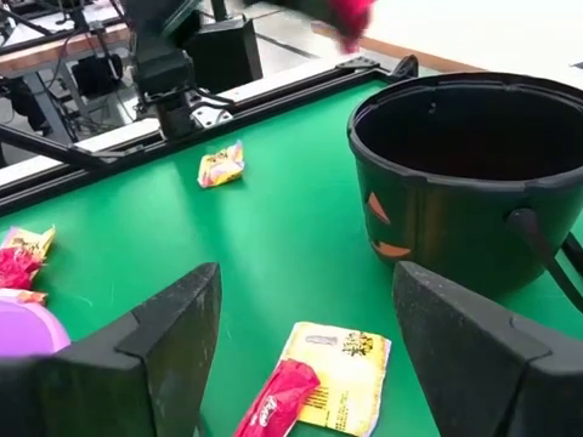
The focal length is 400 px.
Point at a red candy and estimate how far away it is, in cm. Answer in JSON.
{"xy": [292, 382], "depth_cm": 27.1}
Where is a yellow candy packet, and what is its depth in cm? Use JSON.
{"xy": [221, 165], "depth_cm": 53.4}
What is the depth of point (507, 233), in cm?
24.4
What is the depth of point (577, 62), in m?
0.563
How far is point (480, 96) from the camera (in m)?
0.346
